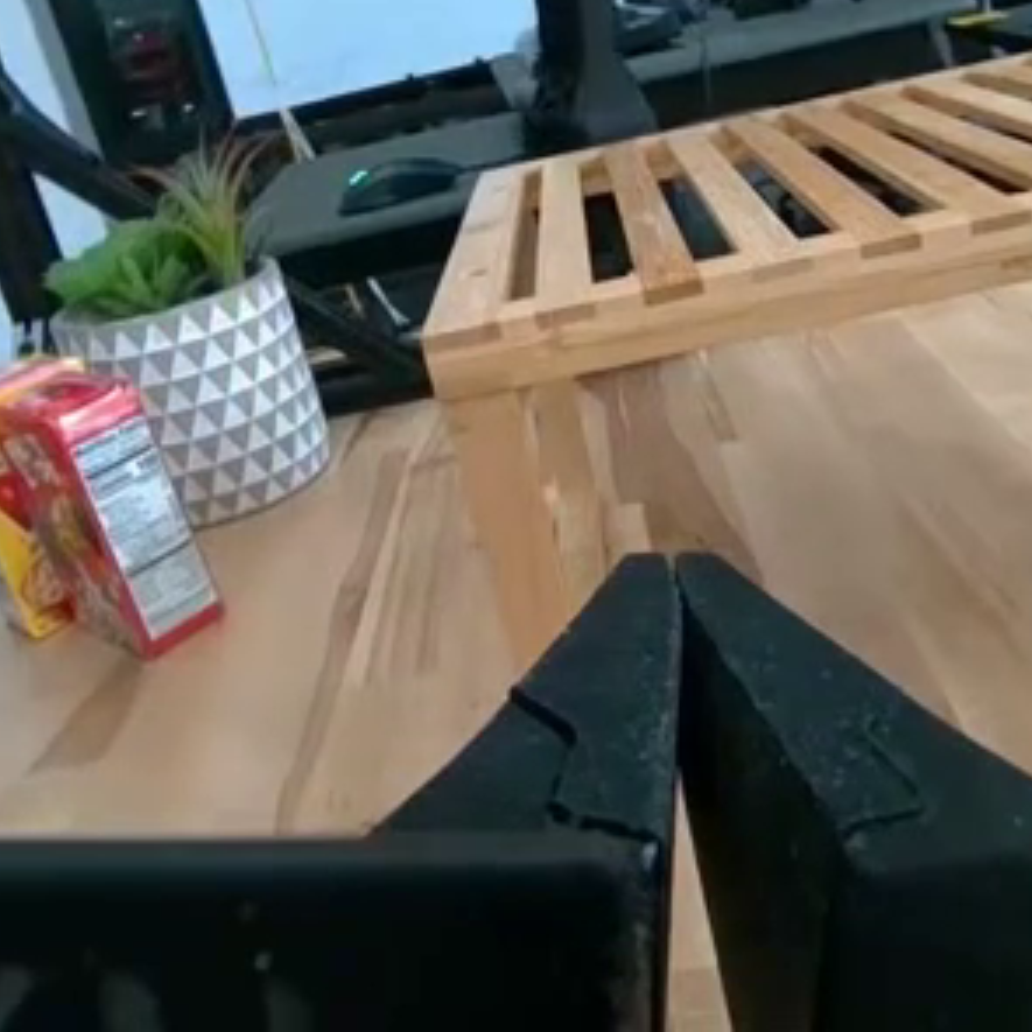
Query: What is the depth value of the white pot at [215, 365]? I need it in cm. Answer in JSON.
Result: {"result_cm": 61}
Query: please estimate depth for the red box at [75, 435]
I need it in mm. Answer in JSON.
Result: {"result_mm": 483}
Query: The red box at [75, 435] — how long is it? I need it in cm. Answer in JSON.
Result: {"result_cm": 13}
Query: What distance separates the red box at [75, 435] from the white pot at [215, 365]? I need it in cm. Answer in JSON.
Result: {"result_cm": 14}
